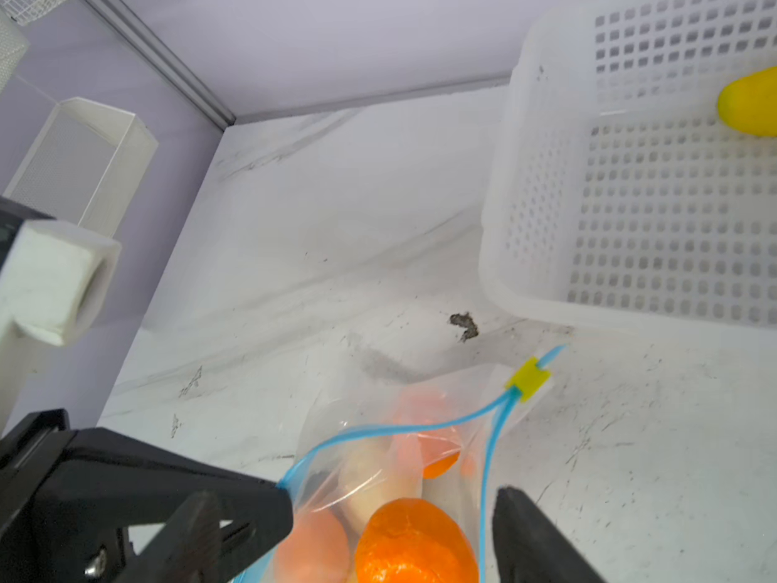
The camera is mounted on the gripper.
Still short of the elongated yellow fruit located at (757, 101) after the jaws advance 20 inches straight ahead? Answer: no
Tell me whether the elongated yellow fruit is above or below the gripper axis in the wrist view, and how far. No need to be exact. Answer: up: 2 inches
quick check: the white perforated plastic basket located at (661, 224) left or right of the tool tip Answer: right
How far is the elongated yellow fruit displaced sideways from the gripper fingers? No need to be exact. Answer: right: 12 inches
What planar nudge makes the fingers point straight at the orange ball located at (414, 558)? No need to be exact. Answer: right: 1 inch and down: 4 inches
Estimate the camera's range to the orange ball located at (414, 558). No need to be exact. Answer: 7 inches
Along the gripper's forward direction, how far do the fingertips have left to the white perforated plastic basket located at (661, 224)? No need to be exact. Answer: 10 inches
